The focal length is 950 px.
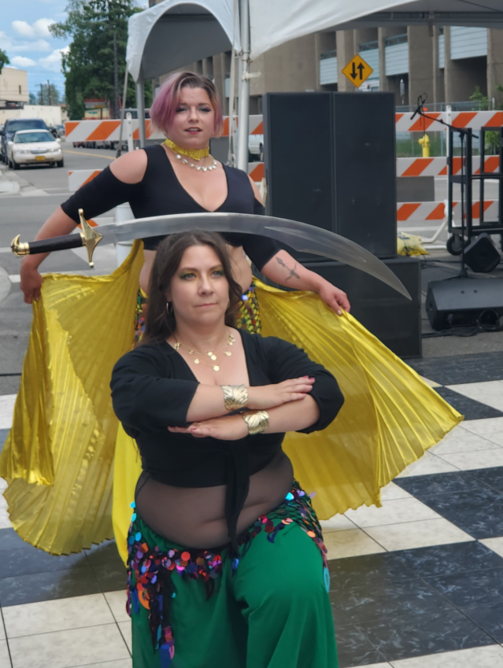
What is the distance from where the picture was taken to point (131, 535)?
8.98 feet

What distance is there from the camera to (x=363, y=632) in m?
3.22

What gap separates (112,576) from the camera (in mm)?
3744

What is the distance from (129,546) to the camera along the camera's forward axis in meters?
2.72

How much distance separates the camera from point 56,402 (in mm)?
3515

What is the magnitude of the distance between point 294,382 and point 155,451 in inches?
16.6

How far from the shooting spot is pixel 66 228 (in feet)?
10.7

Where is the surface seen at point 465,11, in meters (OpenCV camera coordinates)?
(2.59, -3.90, 11.61)

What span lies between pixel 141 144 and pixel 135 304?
28.1 ft

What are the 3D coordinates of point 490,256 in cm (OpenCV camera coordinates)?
(258, -83, 1030)

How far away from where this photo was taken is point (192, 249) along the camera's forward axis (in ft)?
8.32

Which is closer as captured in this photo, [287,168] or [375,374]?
[375,374]

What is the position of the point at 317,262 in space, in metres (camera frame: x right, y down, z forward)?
(0.50, -0.54, 7.16)

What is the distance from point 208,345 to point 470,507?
7.10 feet

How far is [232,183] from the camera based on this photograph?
10.9ft

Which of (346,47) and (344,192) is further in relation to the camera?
(346,47)

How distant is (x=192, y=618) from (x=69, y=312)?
53.7 inches

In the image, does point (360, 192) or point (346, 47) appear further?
point (346, 47)

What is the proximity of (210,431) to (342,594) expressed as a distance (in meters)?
1.38

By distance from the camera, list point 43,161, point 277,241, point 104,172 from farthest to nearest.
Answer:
point 43,161
point 277,241
point 104,172

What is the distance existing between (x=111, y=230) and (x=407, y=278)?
195 inches

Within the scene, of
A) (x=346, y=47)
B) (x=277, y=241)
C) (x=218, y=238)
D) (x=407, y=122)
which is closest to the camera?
(x=218, y=238)

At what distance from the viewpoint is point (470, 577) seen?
3606 millimetres
